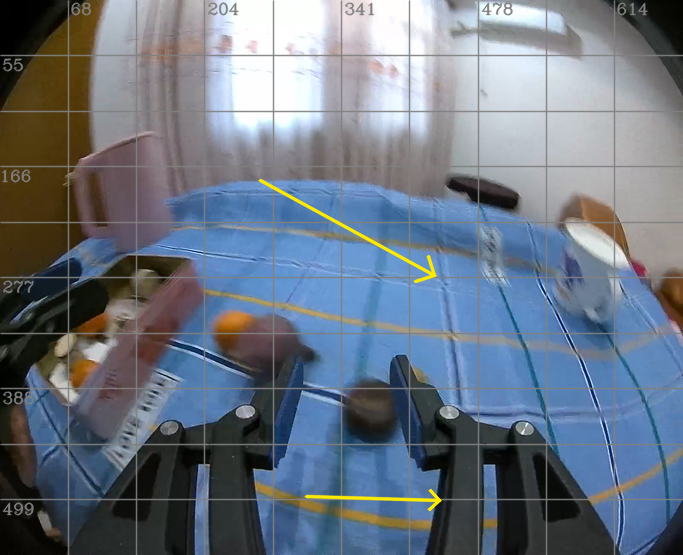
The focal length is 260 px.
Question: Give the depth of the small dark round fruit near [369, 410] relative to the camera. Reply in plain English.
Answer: In camera coordinates, the small dark round fruit near [369, 410] has a depth of 14.4 cm.

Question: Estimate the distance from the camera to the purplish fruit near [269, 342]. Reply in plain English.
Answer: The purplish fruit near [269, 342] appears at a camera distance of 16.0 cm.

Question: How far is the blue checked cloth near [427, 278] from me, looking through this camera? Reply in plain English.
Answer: The camera sees the blue checked cloth near [427, 278] at a depth of 29.4 cm.

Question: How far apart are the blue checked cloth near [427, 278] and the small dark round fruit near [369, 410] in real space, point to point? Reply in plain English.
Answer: The distance of the blue checked cloth near [427, 278] from the small dark round fruit near [369, 410] is about 19.1 cm.

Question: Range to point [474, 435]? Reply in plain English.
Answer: The camera sees point [474, 435] at a depth of 6.5 cm.

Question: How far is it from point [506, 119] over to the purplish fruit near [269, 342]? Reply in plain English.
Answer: Going straight from point [506, 119] to the purplish fruit near [269, 342] covers 254.5 cm.

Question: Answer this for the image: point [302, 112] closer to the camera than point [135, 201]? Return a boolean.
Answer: false

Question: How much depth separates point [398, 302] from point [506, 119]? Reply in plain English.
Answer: The depth of point [506, 119] exceeds that of point [398, 302] by 130.8 cm.

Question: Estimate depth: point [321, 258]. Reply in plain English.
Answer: In this image, the depth of point [321, 258] is roughly 32.7 cm.

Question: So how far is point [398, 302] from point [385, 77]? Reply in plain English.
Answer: Measured point to point, point [398, 302] and point [385, 77] are 174.7 cm apart.

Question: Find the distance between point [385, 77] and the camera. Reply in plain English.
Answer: The camera sees point [385, 77] at a depth of 125.5 cm.

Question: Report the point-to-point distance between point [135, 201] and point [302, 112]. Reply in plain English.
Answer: The distance separating point [135, 201] and point [302, 112] is roughly 107.7 cm.

